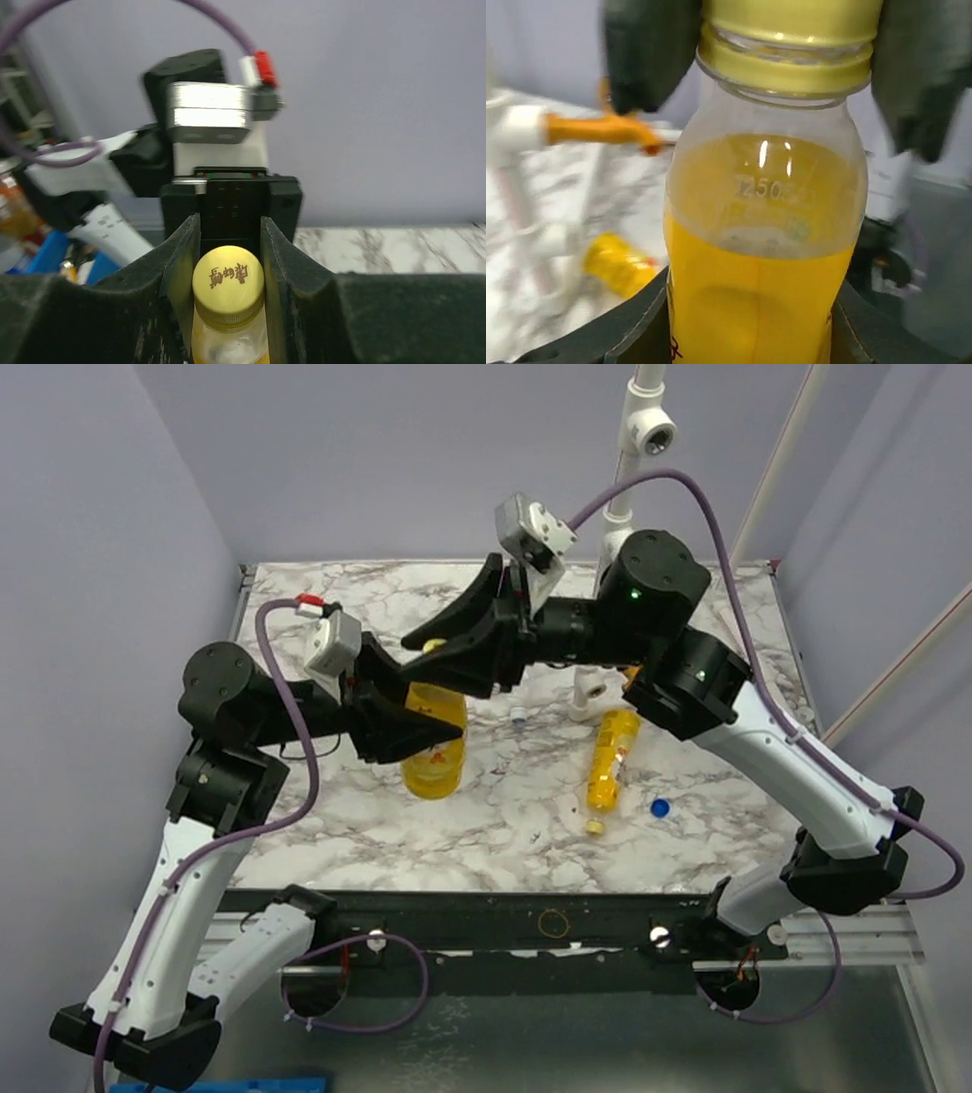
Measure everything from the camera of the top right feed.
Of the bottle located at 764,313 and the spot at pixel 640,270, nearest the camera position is the bottle located at 764,313.
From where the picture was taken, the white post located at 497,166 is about 400 mm away.
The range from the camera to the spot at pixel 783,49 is 71 mm.
